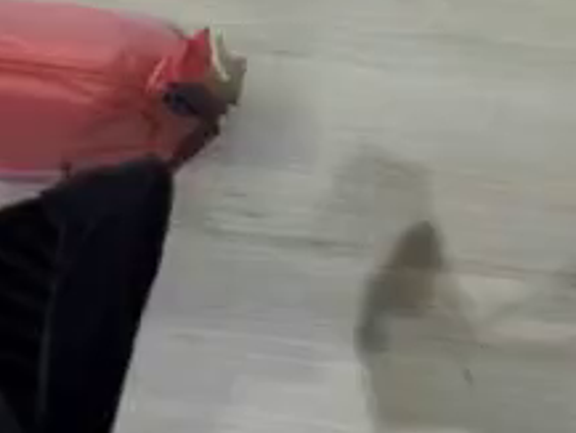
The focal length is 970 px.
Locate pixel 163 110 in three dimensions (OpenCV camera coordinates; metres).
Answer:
(-0.052, -0.045, 0.417)

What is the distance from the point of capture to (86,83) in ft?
1.307

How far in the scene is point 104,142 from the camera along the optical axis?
0.423 meters

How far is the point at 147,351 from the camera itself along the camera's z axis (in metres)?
0.462

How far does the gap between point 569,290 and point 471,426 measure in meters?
0.073

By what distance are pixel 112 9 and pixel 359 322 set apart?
194mm

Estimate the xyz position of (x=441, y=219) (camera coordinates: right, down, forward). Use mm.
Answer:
(70, 1, 441)

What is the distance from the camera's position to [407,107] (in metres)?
0.448

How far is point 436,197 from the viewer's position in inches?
17.40

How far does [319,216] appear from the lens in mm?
452

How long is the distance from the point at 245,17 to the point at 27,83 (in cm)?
11.5

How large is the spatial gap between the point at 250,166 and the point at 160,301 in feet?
0.244

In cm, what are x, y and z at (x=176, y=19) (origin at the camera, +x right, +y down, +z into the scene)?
(-5.4, -9.6, 47.5)

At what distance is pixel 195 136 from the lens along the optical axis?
0.450 metres

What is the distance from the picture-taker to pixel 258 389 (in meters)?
0.451

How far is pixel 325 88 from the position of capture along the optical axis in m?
0.457
